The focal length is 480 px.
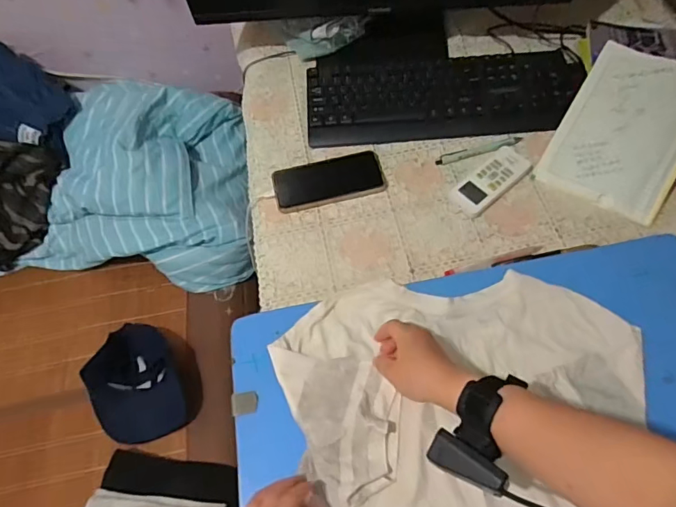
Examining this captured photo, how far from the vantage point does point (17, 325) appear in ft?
3.606

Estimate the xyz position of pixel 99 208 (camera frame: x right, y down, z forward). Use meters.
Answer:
(-0.484, -0.092, 1.022)

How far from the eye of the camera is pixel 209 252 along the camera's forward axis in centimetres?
102.4

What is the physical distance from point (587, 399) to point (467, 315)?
0.163m

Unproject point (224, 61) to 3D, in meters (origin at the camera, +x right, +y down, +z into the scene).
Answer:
(-0.291, -0.495, 1.272)

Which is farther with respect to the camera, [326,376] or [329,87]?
[329,87]

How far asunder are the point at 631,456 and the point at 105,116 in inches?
45.88

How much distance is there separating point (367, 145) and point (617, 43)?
427 mm

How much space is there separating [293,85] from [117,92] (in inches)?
20.38

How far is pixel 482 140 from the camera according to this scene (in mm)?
761

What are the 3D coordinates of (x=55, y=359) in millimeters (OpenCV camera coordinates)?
(-576, 218, 1033)

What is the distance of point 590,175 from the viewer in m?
0.690

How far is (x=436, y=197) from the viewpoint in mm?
718

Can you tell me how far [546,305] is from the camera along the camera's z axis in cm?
59.0

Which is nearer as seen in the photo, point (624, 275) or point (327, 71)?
point (624, 275)

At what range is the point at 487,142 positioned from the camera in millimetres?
755

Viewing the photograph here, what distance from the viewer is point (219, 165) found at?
1.135 m

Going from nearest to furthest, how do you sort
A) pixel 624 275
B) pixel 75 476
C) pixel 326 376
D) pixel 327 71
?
pixel 326 376 → pixel 624 275 → pixel 327 71 → pixel 75 476

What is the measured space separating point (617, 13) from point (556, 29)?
0.158 m

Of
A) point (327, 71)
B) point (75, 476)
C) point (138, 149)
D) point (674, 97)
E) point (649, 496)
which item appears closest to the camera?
point (649, 496)

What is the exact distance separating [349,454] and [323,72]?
60.8cm

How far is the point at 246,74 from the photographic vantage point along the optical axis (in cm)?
92.2

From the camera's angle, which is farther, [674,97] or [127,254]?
[127,254]
